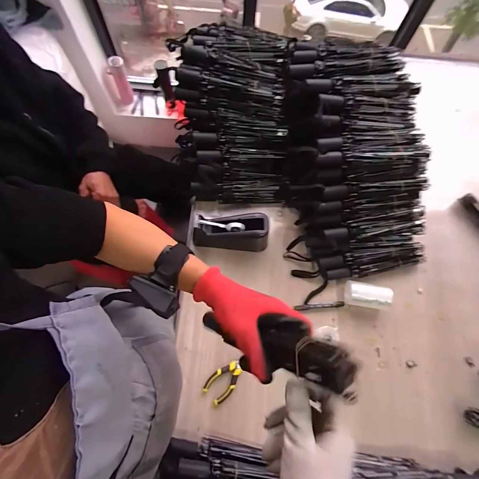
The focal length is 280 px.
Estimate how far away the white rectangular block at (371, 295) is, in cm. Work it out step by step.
Endpoints: (343, 292), (392, 300)
True size ~ 12.7 cm
Size in pixels = sqrt((392 - 343)**2 + (300 - 292)**2) = 50 px
Depth = focal length * true size / size in pixels = 280 * 12.7 / 50 = 71.1 cm
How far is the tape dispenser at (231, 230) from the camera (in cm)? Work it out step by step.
Endpoints: (193, 231), (269, 231)
True size ~ 20.0 cm
Size in pixels = 269 - 193 = 76 px
Depth = focal length * true size / size in pixels = 280 * 20.0 / 76 = 73.7 cm
